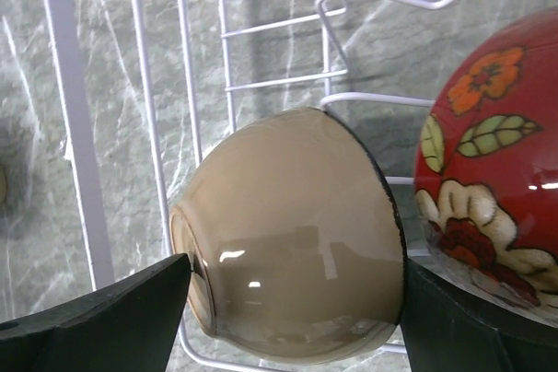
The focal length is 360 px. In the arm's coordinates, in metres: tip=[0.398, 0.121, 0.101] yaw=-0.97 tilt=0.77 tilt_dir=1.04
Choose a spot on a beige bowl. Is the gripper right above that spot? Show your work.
Beige bowl: at (285, 221)
Going straight down, the gripper lands at: (288, 263)
Offset right in the image ≈ 0.011 m
Offset up in the image ≈ 0.024 m
Image right, in the arm's axes = (cos(yaw), sin(yaw)) = (cos(-0.97), sin(-0.97)) = (0.565, -0.825)
Image up, in the arm's axes = (-sin(yaw), cos(yaw)) = (0.825, 0.565)
Move = offset right × image right + offset up × image up = 0.011 × (0.565, -0.825) + 0.024 × (0.825, 0.565) = (0.026, 0.004) m
Target = tip + move = (0.398, 0.121) + (0.026, 0.004) = (0.424, 0.125) m
Length of the move = √(0.026² + 0.004²) = 0.026 m
Lined up (within 0.02 m)? 0.026 ≥ 0.02, so no
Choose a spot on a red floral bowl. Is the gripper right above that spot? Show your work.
Red floral bowl: at (502, 169)
Going straight down, the gripper lands at: (288, 263)
Offset right in the image ≈ 0.072 m
Offset up in the image ≈ 0.040 m
Image right, in the arm's axes = (cos(yaw), sin(yaw)) = (cos(-0.97), sin(-0.97)) = (0.565, -0.825)
Image up, in the arm's axes = (-sin(yaw), cos(yaw)) = (0.825, 0.565)
Move = offset right × image right + offset up × image up = 0.072 × (0.565, -0.825) + 0.040 × (0.825, 0.565) = (0.074, -0.037) m
Target = tip + move = (0.398, 0.121) + (0.074, -0.037) = (0.472, 0.084) m
Length of the move = √(0.074² + (-0.037)²) = 0.083 m
Lined up (within 0.02 m)? 0.083 ≥ 0.02, so no
